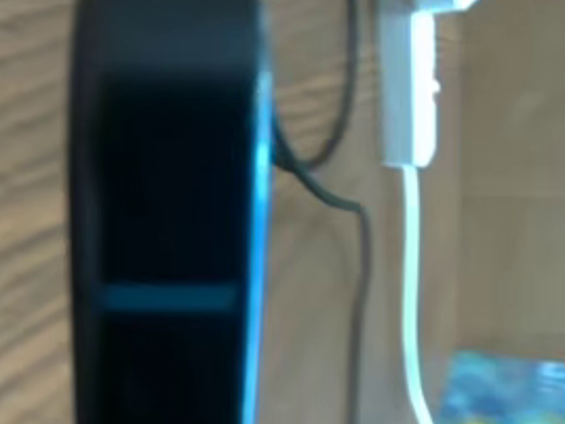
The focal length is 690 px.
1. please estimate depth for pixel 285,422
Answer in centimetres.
about 33.4 cm
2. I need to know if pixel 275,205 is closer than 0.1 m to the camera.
no
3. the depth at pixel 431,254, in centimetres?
about 71.6 cm
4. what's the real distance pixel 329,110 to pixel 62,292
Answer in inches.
about 9.2 in
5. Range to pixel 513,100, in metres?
about 0.860 m
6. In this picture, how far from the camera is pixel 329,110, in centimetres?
about 37.5 cm
